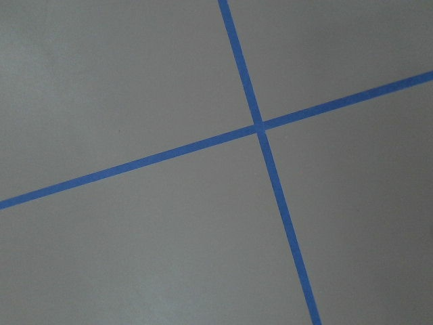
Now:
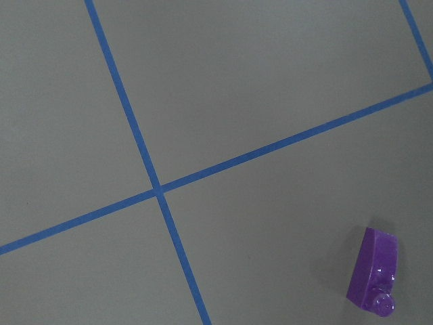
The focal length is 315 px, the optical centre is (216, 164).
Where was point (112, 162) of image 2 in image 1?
[211, 91]
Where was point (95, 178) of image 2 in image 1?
[191, 108]
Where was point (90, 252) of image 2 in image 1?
[182, 187]
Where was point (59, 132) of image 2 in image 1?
[156, 55]
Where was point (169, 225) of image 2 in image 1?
[269, 166]
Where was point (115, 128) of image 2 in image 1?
[216, 54]
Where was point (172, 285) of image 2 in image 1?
[268, 231]
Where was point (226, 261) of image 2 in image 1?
[331, 212]
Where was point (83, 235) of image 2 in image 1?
[176, 168]
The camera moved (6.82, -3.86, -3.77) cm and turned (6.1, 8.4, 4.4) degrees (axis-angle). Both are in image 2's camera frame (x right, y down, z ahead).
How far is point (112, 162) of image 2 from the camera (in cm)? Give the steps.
Same point in image 1: (211, 91)
Lens distortion: small
Without the rotation = (211, 91) rotated by (-6.1, -8.4, -4.4) degrees = (161, 127)
Parallax in x = 161 − 112 = 49 px
Pixels from centre = 161 − 216 = -55 px
Depth = (focal length × move right − pixels from centre × move ahead) / parallax = (315 × 6.82 − (-55) × (-3.77)) / 49 = (2148.3 − 207.35) / 49 = 1940.95 / 49 = 39.6 cm
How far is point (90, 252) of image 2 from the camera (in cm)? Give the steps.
Same point in image 1: (182, 187)
Lens distortion: small
Without the rotation = (182, 187) rotated by (-6.1, -8.4, -4.4) degrees = (137, 227)
Parallax in x = 137 − 90 = 47 px
Pixels from centre = 137 − 216 = -79 px
Depth = (focal length × move right − pixels from centre × move ahead) / parallax = (315 × 6.82 − (-79) × (-3.77)) / 47 = (2148.3 − 297.83) / 47 = 1850.47 / 47 = 39.4 cm
